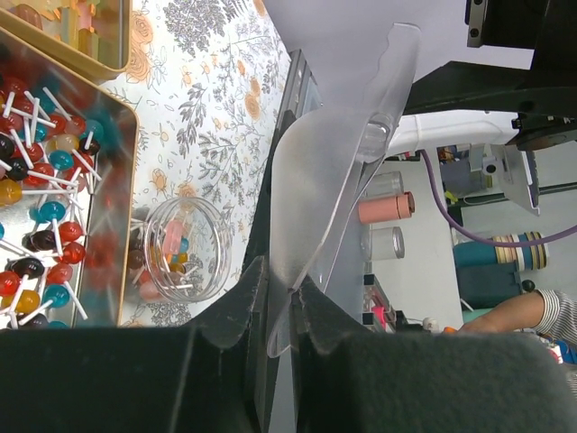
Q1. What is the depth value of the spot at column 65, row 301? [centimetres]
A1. Roughly 22.4 cm.

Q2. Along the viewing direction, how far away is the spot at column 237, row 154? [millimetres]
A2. Estimated at 466 mm.

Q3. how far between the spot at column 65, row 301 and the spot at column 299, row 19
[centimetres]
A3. About 66.2 cm, straight-line.

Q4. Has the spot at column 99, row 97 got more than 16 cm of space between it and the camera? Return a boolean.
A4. True

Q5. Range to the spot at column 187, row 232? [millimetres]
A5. The camera is 356 mm from the spot at column 187, row 232.

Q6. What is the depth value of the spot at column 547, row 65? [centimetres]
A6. Approximately 20.6 cm.

